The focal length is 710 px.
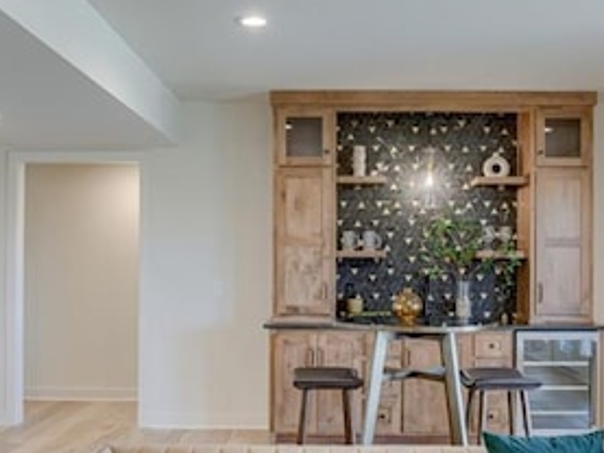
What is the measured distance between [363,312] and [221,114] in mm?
1943

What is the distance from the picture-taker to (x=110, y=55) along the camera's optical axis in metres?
3.84

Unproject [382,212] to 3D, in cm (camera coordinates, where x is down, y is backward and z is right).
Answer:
(-11, -565, 64)

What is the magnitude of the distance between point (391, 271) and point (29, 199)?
3628 millimetres

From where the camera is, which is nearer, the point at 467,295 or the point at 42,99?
the point at 42,99

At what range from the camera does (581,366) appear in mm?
5093

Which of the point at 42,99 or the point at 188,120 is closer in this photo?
the point at 42,99

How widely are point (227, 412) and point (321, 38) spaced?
3081 millimetres

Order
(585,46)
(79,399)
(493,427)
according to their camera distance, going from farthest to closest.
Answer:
(79,399) > (493,427) > (585,46)

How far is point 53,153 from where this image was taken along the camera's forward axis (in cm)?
593

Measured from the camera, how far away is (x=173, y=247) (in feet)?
18.8

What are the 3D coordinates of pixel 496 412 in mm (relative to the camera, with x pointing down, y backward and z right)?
(1332, -5005, 1385)

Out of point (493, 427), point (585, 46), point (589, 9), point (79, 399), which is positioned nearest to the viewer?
point (589, 9)

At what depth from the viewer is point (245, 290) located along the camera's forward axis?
18.6 feet

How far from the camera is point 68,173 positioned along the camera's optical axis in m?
6.91

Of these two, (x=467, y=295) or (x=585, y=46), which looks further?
(x=467, y=295)

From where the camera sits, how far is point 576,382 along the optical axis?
5101 mm

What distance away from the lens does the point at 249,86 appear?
5.18 metres

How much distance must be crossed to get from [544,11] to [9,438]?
183 inches

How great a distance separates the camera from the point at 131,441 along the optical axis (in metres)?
5.20

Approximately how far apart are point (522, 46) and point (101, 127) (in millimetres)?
2770

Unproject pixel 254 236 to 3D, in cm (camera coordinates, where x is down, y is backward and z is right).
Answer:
(8, -569, -38)

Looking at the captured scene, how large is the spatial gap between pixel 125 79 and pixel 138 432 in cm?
281
